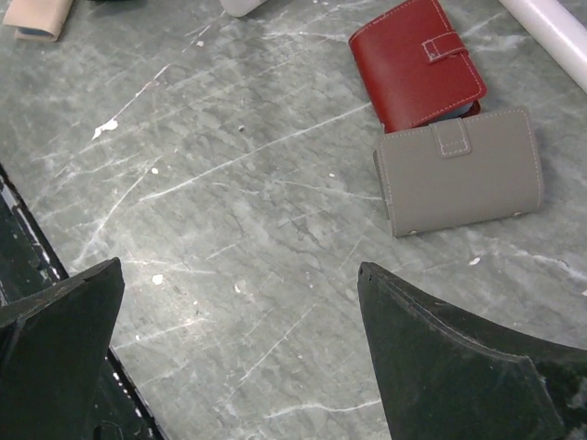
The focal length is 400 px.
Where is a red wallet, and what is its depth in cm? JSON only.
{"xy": [421, 78], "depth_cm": 31.3}
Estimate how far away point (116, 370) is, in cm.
36.2
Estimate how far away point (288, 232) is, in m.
0.35
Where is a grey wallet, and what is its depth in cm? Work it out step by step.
Location: (460, 165)
Endpoints: (449, 120), (468, 224)
Apparent span = sqrt((468 - 449)^2 + (224 - 120)^2) = 106 px
Physical span ≈ 7.7 cm
Distance = focal length * physical span / apparent span = 400 * 7.7 / 106 = 29.1 cm
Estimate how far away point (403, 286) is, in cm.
11.5
